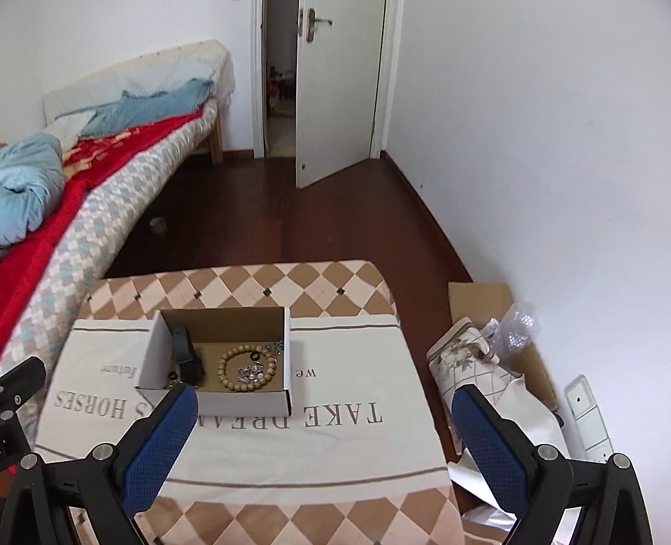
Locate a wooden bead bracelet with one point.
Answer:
(230,361)

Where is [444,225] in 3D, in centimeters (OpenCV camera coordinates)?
(50.8, -22.7, 136.2)

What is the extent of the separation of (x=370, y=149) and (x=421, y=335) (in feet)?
5.340

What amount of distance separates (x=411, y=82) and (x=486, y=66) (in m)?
0.797

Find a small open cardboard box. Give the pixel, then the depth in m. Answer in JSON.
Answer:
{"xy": [237, 399], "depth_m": 0.297}

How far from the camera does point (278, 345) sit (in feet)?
1.363

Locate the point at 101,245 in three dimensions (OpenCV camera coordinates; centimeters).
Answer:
(-57.5, -8.1, 59.4)

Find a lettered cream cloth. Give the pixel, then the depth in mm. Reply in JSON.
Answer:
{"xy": [366, 438], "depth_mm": 326}

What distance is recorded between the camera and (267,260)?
4.108 ft

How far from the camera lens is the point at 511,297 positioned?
33.27 inches

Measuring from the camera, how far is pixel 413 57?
1.455 metres

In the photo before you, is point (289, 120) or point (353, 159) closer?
point (353, 159)

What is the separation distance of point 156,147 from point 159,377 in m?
1.068

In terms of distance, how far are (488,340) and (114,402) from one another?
89.0 cm

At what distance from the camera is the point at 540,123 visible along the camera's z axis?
66.5 centimetres

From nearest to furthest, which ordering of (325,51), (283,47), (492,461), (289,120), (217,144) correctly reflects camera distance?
(492,461) < (325,51) < (217,144) < (289,120) < (283,47)

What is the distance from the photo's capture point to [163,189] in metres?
1.728

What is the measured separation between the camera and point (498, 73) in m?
0.795

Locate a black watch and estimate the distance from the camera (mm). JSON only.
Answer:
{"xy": [187, 351], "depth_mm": 342}

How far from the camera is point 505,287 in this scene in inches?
33.91

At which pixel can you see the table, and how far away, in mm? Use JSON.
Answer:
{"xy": [307, 532], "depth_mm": 234}

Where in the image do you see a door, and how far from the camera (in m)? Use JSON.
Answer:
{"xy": [336, 85], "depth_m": 1.546}

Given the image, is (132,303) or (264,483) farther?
(132,303)
